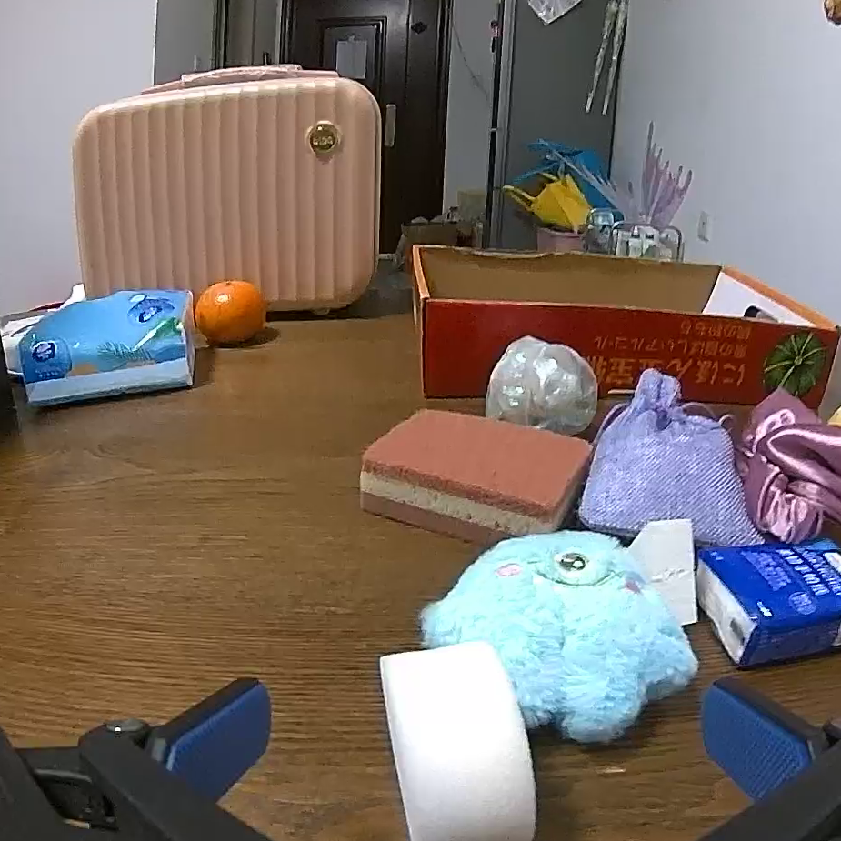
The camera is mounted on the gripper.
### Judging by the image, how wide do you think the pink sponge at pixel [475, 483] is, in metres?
~0.101 m

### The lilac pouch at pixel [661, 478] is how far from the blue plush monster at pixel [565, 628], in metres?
~0.116 m

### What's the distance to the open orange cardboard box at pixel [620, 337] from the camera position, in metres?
~0.450 m

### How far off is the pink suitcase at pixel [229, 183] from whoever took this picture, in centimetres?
~53.4 cm

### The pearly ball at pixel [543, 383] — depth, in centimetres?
~37.7 cm

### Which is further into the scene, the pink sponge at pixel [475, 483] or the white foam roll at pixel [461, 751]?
The pink sponge

